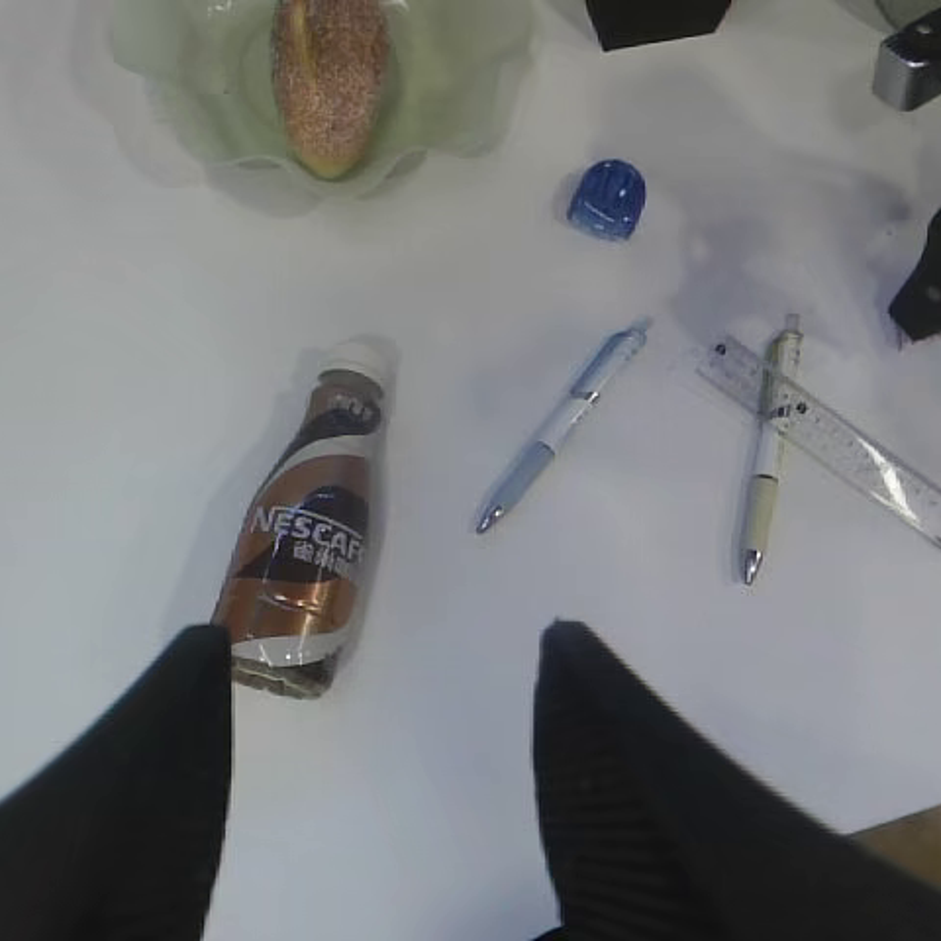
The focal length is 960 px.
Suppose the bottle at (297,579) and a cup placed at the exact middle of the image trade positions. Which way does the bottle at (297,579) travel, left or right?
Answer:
Right.
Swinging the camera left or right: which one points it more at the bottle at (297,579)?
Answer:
Left.
